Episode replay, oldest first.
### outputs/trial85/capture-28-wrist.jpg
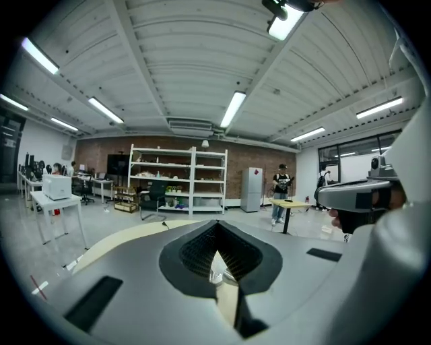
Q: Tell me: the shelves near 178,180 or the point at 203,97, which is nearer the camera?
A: The point at 203,97
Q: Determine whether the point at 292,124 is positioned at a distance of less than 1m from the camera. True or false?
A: False
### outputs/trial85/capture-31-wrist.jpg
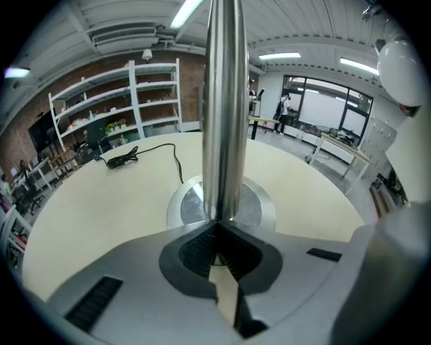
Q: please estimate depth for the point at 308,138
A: 3.00m
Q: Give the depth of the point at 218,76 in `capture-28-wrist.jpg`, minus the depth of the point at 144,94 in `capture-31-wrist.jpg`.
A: -0.46m
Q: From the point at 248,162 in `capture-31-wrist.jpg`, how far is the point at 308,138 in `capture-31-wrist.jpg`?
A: 4.54m
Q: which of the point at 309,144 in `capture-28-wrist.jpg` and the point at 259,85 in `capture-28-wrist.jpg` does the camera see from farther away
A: The point at 309,144 in `capture-28-wrist.jpg`
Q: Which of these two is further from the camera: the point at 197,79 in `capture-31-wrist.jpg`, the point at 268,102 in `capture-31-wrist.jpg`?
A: The point at 268,102 in `capture-31-wrist.jpg`
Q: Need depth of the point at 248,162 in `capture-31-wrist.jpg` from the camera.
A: 0.28m
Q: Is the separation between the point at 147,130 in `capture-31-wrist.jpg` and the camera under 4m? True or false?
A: True
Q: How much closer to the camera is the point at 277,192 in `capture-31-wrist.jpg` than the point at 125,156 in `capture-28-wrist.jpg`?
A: 2.37m
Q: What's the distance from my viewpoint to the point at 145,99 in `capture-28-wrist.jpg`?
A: 1.73m
